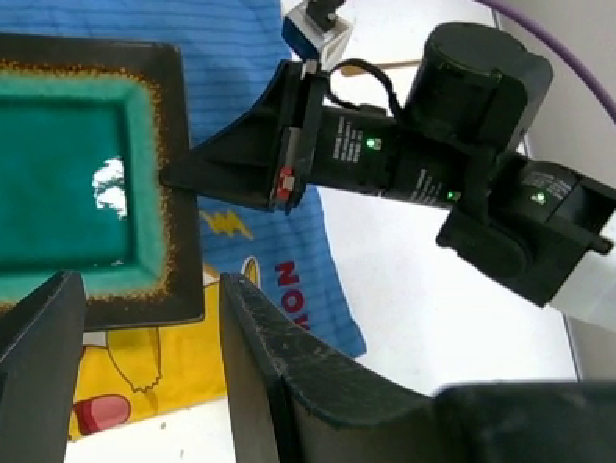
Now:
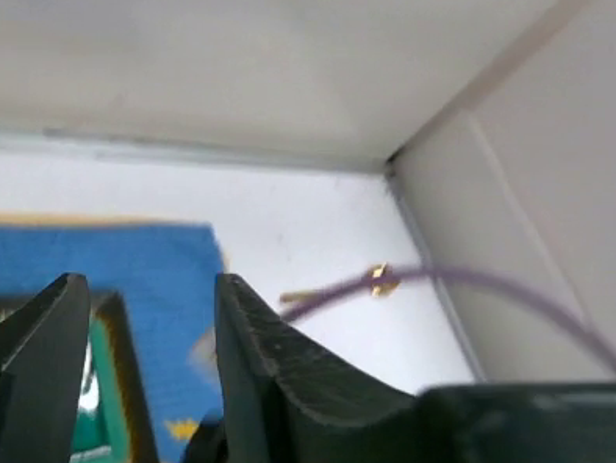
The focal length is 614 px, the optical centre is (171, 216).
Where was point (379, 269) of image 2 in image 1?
hidden
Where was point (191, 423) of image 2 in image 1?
[238, 215]
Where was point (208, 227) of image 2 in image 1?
out of view
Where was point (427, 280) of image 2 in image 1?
hidden
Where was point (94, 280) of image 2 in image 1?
[120, 23]
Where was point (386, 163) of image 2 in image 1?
out of view
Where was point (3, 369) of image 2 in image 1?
on the gripper
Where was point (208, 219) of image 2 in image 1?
out of view
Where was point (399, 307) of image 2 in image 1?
hidden
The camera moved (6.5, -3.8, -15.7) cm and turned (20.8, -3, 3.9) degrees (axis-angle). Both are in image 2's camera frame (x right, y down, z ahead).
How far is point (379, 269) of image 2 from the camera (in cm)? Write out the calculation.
Same point in image 1: hidden, so can't triangulate
Depth: about 89.2 cm
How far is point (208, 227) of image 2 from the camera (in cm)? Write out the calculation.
Same point in image 1: out of view, so can't triangulate
Depth: about 77.3 cm
